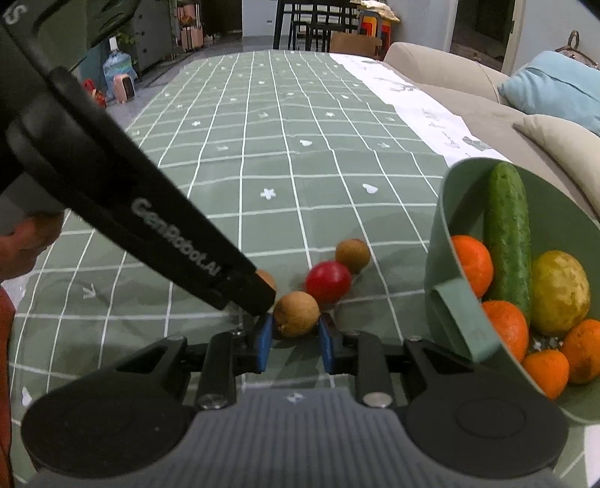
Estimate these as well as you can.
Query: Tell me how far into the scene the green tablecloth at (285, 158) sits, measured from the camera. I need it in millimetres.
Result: Relative to the camera, the green tablecloth at (285, 158) sits at a depth of 293 mm.
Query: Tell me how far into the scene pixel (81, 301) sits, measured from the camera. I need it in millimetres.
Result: Relative to the camera, pixel (81, 301) sits at a depth of 170 mm.
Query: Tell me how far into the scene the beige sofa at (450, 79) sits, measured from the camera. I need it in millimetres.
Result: Relative to the camera, the beige sofa at (450, 79) sits at a depth of 674 mm.
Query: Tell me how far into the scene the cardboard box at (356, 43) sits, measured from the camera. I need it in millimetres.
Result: Relative to the camera, the cardboard box at (356, 43) sits at a depth of 1921 mm.
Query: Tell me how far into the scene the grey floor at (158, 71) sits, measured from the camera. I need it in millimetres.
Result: Relative to the camera, the grey floor at (158, 71) sits at a depth of 2356 mm.
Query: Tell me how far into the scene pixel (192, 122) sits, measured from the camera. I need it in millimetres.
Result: Relative to the camera, pixel (192, 122) sits at a depth of 365 mm.
